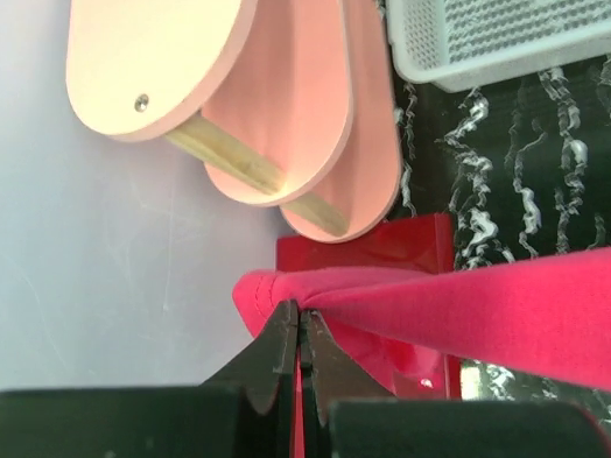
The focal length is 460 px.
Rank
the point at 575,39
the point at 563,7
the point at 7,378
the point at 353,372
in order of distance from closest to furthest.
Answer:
the point at 353,372, the point at 7,378, the point at 575,39, the point at 563,7

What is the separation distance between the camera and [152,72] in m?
0.312

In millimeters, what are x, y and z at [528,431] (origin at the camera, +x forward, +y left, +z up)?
(31, -16, -14)

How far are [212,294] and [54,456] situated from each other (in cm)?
50.9

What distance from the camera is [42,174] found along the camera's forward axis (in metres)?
0.362

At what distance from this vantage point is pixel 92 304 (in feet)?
1.262

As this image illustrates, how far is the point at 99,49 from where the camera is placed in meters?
0.346

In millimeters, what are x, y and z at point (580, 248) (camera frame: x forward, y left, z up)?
(481, -294, -21)

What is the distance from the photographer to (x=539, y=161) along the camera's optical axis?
52.4cm

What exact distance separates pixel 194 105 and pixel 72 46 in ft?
0.472

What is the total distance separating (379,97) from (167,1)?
1.148 ft

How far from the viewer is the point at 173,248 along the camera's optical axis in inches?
18.84

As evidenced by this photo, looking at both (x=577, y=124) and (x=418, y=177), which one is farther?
(x=418, y=177)

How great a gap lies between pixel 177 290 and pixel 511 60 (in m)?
0.422

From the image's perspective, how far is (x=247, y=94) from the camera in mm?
497

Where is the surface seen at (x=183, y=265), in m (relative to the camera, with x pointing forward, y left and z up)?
(0.489, 0.131, -0.039)

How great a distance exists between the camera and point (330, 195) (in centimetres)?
61.1

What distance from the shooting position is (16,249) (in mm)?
335

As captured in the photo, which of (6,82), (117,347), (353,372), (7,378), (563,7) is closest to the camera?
(353,372)

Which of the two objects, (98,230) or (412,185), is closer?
(98,230)

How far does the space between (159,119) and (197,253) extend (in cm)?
23.6

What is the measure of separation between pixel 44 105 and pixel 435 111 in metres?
0.448

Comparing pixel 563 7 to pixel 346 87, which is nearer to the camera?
pixel 346 87
